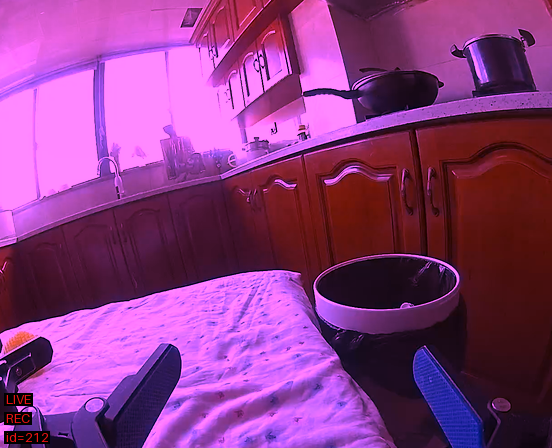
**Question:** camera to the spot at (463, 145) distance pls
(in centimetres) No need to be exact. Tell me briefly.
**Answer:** Close to 46 cm.

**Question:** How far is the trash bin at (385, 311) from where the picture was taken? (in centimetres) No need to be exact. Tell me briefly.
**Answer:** Roughly 25 cm from the viewpoint.

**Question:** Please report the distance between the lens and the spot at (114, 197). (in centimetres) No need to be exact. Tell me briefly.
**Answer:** Its depth is about 187 cm.

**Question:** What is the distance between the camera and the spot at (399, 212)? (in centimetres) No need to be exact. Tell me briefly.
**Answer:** The spot at (399, 212) sits about 66 cm away.

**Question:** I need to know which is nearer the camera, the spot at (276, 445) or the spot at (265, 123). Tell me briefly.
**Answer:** The spot at (276, 445) is closer to the camera.

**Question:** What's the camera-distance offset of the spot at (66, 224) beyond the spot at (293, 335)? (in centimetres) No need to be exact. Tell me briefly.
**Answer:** About 100 cm further away.

